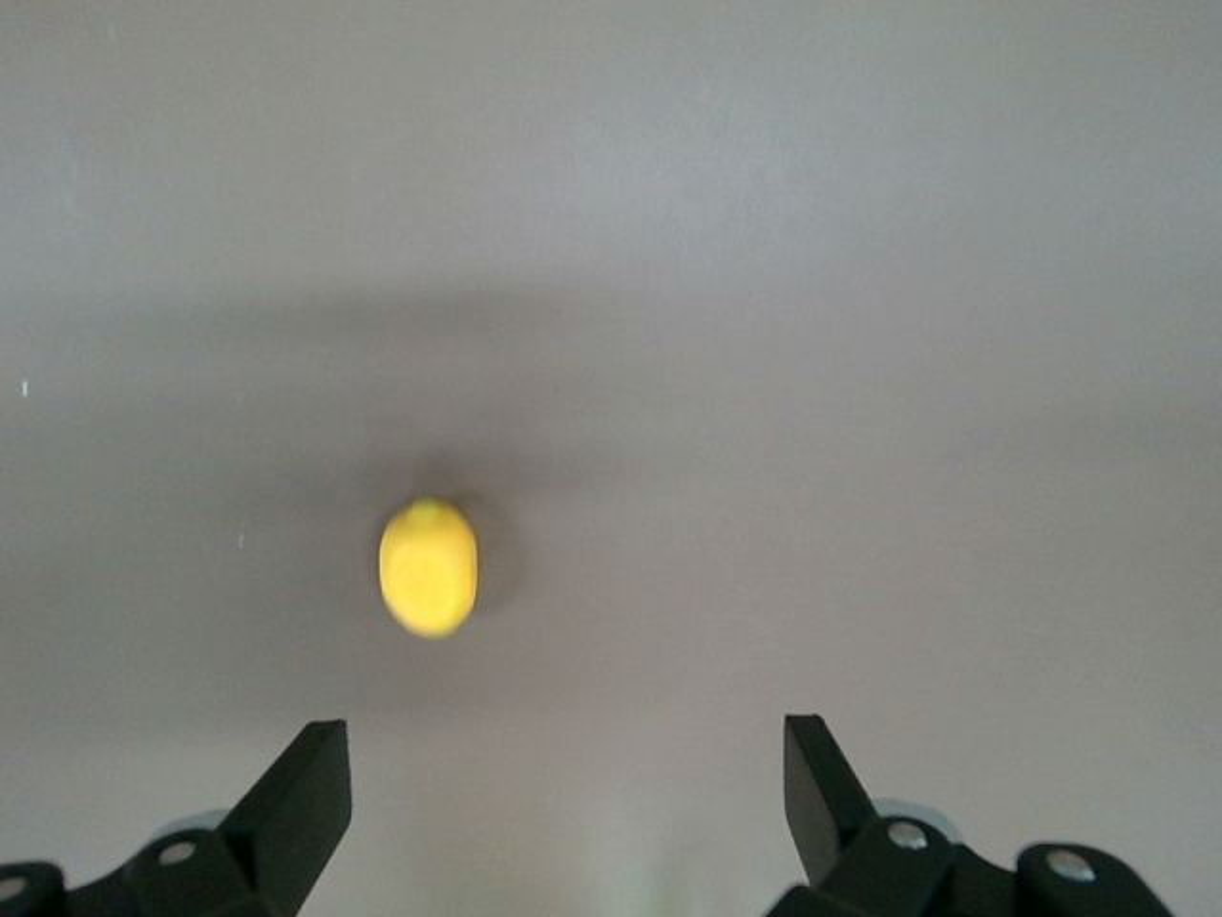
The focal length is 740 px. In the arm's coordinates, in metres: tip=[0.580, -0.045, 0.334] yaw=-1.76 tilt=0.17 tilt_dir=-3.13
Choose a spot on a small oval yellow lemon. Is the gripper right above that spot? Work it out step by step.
Small oval yellow lemon: at (426, 558)
Spot straight below the gripper: (575, 410)
Gap right in the picture ≈ -0.093 m
Gap up in the picture ≈ -0.079 m
Picture right, in the arm's axes = (cos(yaw), sin(yaw)) = (cos(-1.76), sin(-1.76)) = (-0.188, -0.982)
Picture up, in the arm's axes = (-sin(yaw), cos(yaw)) = (0.982, -0.188)
Move = gap right × picture right + gap up × picture up = -0.093 × (-0.188, -0.982) + (-0.079) × (0.982, -0.188) = (-0.060, 0.106) m
New position = tip + move = (0.580, -0.045) + (-0.060, 0.106) = (0.520, 0.061) m
Length of the move = √((-0.060)² + 0.106²) = 0.122 m
Lined up (within 0.02 m)? 0.122 ≥ 0.02, so no
